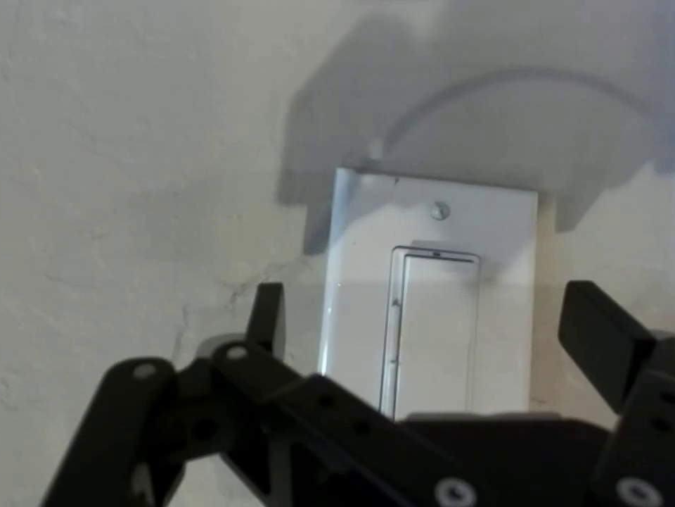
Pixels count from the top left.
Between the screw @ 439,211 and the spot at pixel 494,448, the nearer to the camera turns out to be the spot at pixel 494,448.
